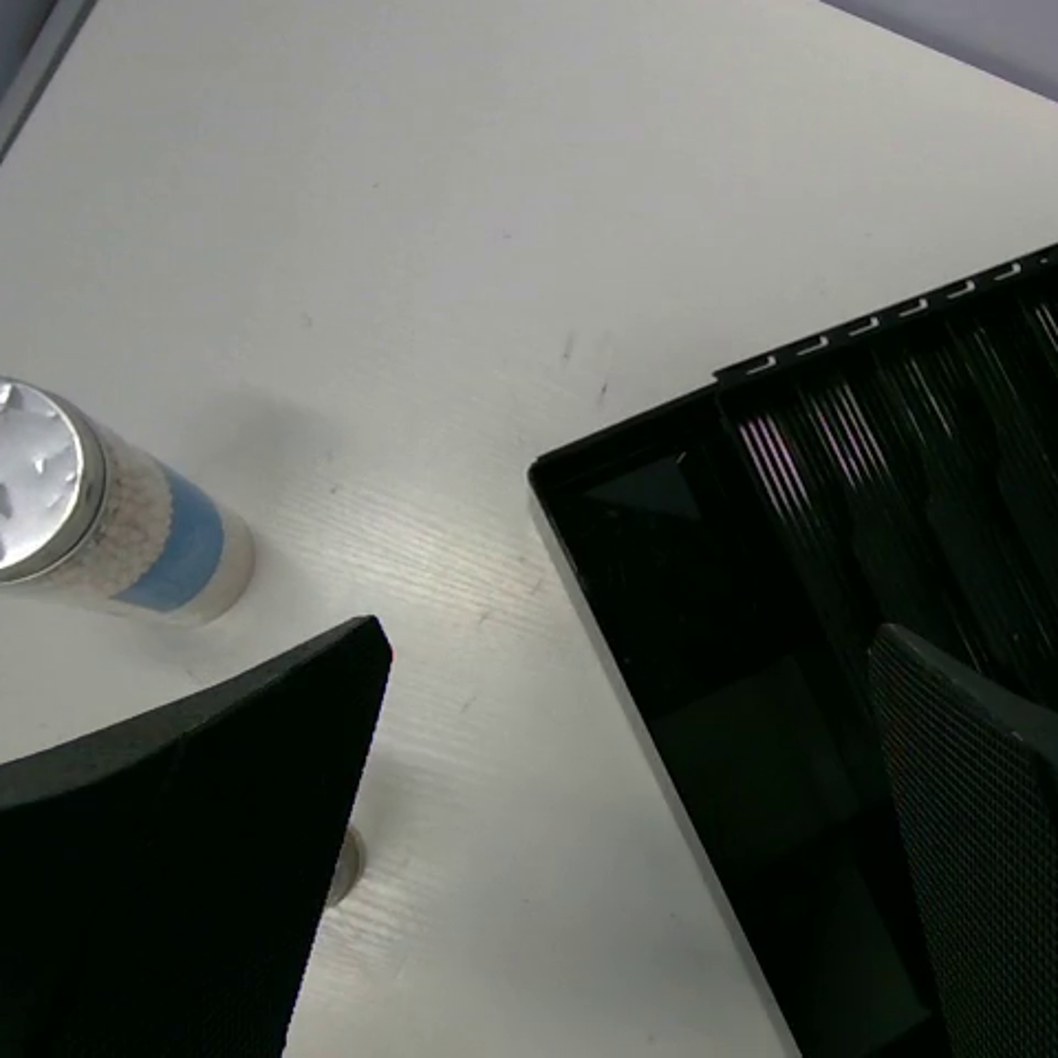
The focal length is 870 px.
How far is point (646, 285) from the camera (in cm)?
43.1
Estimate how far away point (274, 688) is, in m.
0.110
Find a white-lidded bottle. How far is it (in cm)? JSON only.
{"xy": [71, 516], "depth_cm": 23.6}
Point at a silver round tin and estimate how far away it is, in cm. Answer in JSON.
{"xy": [31, 468], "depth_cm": 23.4}
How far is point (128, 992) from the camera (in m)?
0.080
